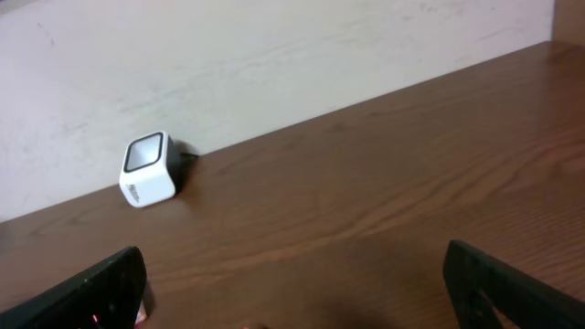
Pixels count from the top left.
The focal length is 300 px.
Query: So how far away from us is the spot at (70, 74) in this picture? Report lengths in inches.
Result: Close to 20.4 in.
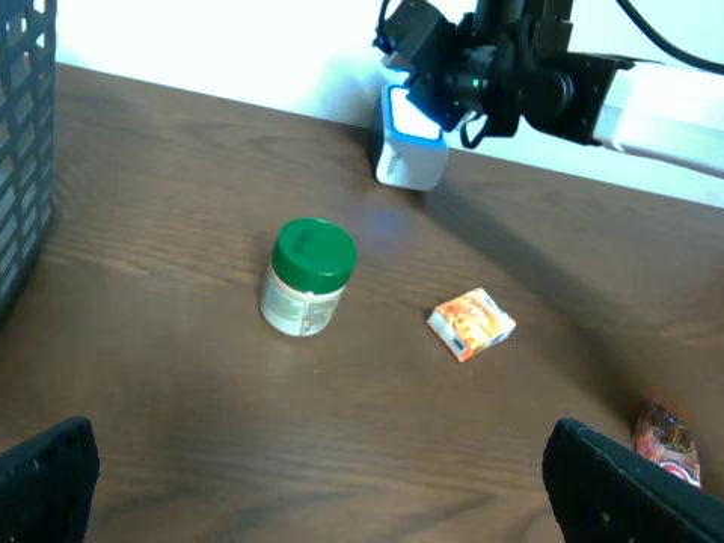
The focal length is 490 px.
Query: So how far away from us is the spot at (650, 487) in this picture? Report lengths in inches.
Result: Close to 2.7 in.
